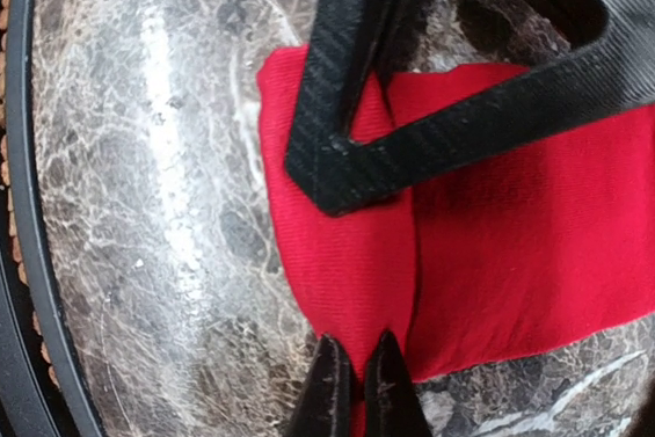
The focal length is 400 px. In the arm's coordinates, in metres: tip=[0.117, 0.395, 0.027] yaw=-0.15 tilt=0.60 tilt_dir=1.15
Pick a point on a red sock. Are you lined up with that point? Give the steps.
Red sock: pixel (548, 234)
Where the gripper would land, going straight down: (344, 328)
Offset right in the picture ≈ 0.055 m
Offset up in the picture ≈ 0.023 m
Picture right, in the arm's axes = (cos(yaw), sin(yaw)) = (cos(-0.15), sin(-0.15)) = (0.989, -0.149)
Picture up, in the arm's axes = (-sin(yaw), cos(yaw)) = (0.149, 0.989)
Move = offset right × picture right + offset up × picture up = 0.055 × (0.989, -0.149) + 0.023 × (0.149, 0.989) = (0.058, 0.015) m
New position = tip + move = (0.117, 0.395) + (0.058, 0.015) = (0.175, 0.410) m
Distance to move = √(0.058² + 0.015²) = 0.060 m
Lined up (within 0.02 m)? 0.060 ≥ 0.02, so no
